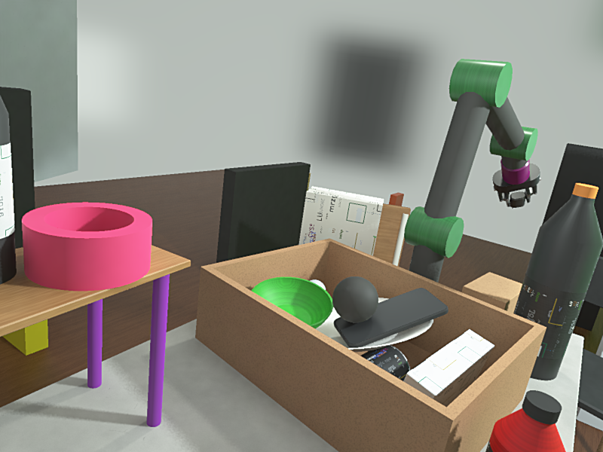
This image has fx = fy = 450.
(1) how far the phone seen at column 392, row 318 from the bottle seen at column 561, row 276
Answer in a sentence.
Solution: The actual distance between the phone seen at column 392, row 318 and the bottle seen at column 561, row 276 is close to 0.269 m.
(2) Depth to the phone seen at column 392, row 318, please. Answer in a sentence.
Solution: The phone seen at column 392, row 318 has a depth from the camera of 0.628 m.
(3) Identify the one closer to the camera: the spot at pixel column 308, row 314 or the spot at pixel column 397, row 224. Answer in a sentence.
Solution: Measured from the camera, the closer of the spot at pixel column 308, row 314 and the spot at pixel column 397, row 224 is the spot at pixel column 308, row 314.
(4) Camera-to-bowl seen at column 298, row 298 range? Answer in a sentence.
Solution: Relative to the camera, the bowl seen at column 298, row 298 sits at a depth of 0.718 m.
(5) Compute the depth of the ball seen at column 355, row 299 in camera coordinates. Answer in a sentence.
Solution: In camera coordinates, the ball seen at column 355, row 299 has a depth of 0.602 m.
